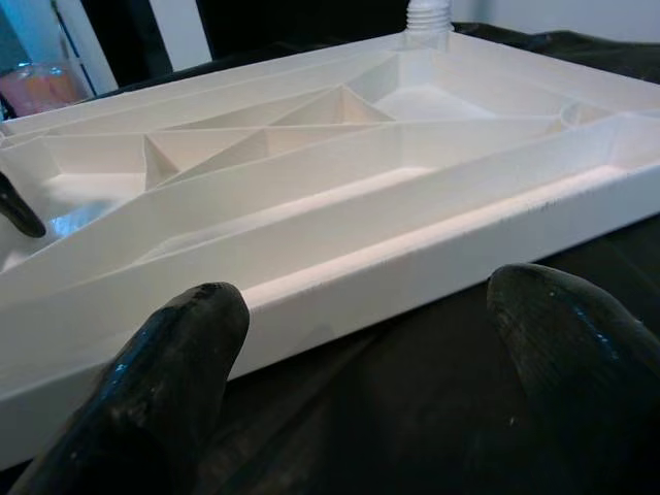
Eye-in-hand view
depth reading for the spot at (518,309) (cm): 8.8
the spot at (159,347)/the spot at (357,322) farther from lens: spot at (357,322)
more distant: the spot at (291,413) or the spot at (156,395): spot at (291,413)
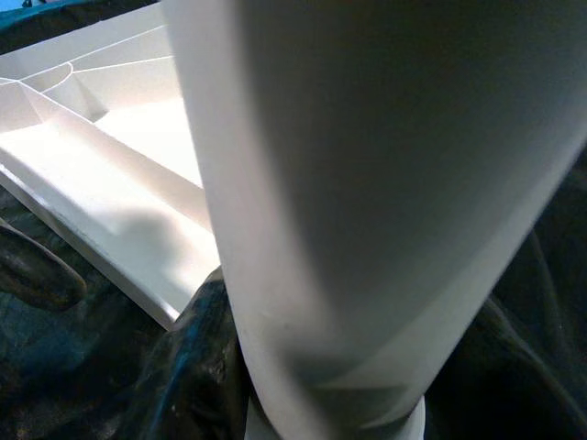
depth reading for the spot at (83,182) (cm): 20.0
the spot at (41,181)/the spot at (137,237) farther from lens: spot at (41,181)
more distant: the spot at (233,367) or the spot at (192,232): spot at (192,232)
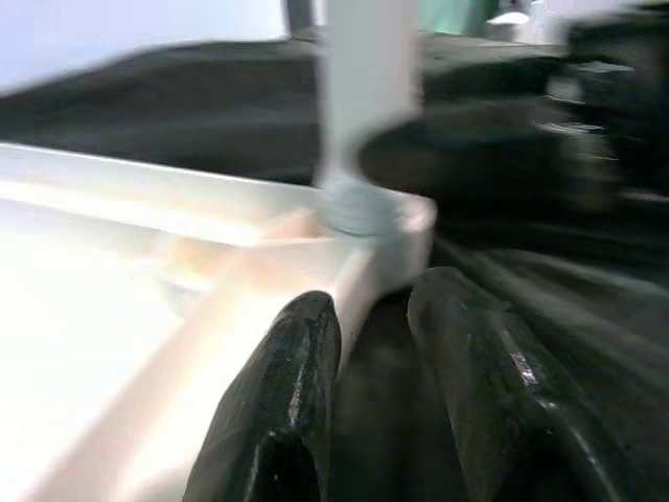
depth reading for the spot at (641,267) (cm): 18.5
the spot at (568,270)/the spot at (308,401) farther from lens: spot at (568,270)
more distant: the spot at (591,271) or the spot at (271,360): spot at (591,271)
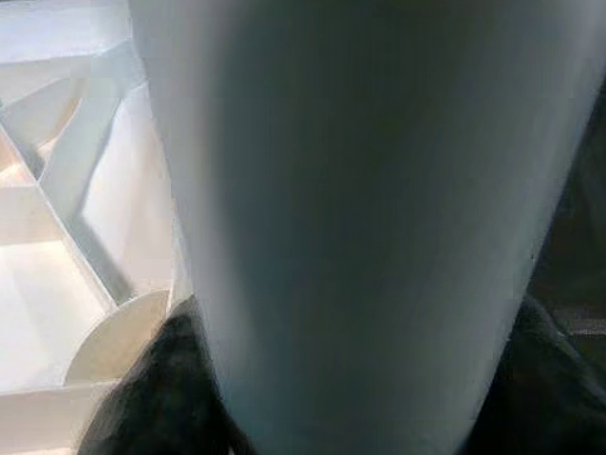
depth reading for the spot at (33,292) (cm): 20.7
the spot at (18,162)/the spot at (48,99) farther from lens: spot at (48,99)
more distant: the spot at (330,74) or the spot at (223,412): spot at (223,412)
